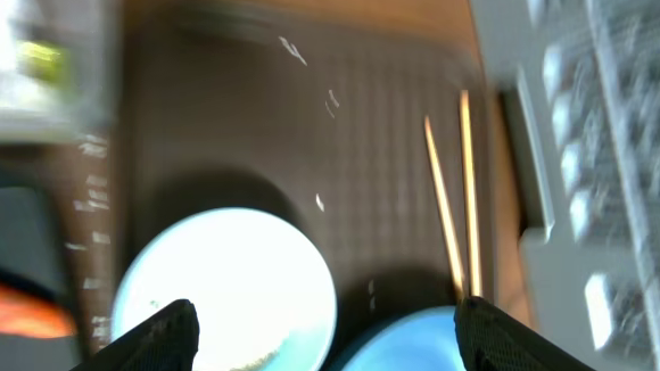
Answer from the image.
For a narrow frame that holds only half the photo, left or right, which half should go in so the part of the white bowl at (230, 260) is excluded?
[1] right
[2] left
1
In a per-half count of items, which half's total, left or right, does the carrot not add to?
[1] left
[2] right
2
